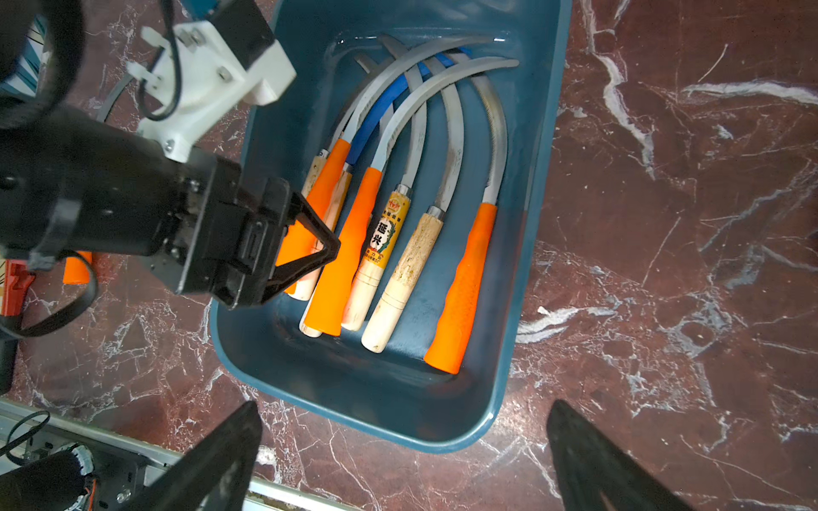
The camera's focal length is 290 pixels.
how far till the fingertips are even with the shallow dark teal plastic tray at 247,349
Around 13.4 centimetres.
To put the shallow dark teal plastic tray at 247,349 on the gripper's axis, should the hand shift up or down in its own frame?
Down.
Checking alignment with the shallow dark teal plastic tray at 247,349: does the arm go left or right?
Left.
